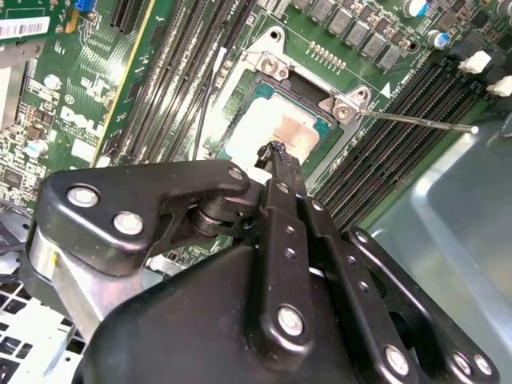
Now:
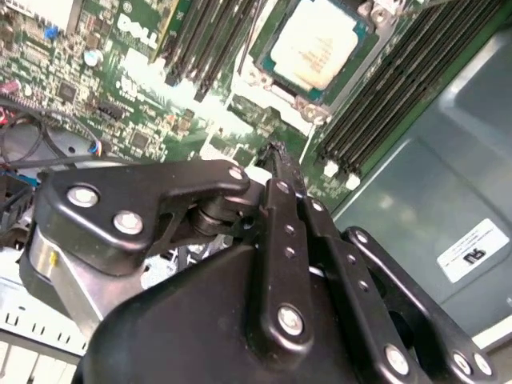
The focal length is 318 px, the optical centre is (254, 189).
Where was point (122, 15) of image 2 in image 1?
[64, 107]
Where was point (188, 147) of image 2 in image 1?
hidden
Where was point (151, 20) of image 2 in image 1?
[96, 112]
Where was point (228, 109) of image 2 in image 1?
hidden
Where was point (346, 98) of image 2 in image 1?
[312, 187]
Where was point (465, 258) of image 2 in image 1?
out of view
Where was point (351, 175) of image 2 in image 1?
hidden
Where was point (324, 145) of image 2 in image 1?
hidden
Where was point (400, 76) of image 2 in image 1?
[369, 169]
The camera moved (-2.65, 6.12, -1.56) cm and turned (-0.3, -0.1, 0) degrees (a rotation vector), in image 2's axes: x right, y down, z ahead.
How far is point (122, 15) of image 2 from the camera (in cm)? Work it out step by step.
Match in image 1: (64, 107)
Lens distortion: small
Without the rotation = (64, 107) rotated by (0.3, 0.1, 0) degrees = (64, 105)
Disparity in y = 105 − 15 = 90 px
Pixels from centre = 105 − 189 = -84 px
Depth = (focal length × move down − pixels from centre × move ahead) / disparity = (318 × 6.12 − (-84) × (-1.56)) / 90 = (1946.16 − 131.04) / 90 = 1815.12 / 90 = 20.2 cm
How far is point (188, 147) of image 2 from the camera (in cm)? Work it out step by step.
Match in image 1: hidden, so can't triangulate
Estimated depth ≈ 24.4 cm
